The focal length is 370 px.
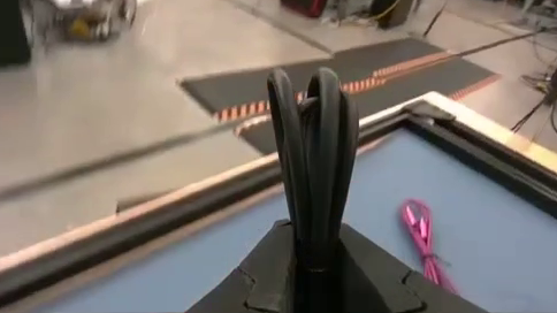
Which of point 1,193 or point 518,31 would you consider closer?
point 1,193

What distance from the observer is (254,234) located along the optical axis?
330mm

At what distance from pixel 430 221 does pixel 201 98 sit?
205.8cm

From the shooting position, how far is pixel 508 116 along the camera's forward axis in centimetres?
286.0

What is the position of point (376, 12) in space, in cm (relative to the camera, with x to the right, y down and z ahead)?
(109.1, -159.9, 418.7)

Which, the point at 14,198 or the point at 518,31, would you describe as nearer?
the point at 14,198

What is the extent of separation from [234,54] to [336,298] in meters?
2.963

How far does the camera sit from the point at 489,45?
4.302 m

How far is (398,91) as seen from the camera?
9.308 ft

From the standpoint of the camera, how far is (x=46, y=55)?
240.6cm

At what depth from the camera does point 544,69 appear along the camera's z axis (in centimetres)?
392.2

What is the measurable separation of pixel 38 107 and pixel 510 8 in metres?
5.388

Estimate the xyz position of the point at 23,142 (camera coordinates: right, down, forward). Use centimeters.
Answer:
(-117.8, -6.6, 171.4)

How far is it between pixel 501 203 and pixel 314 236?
0.426 metres

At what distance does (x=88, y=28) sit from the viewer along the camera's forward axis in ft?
8.972

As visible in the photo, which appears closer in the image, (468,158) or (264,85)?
(468,158)

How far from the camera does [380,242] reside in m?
0.347
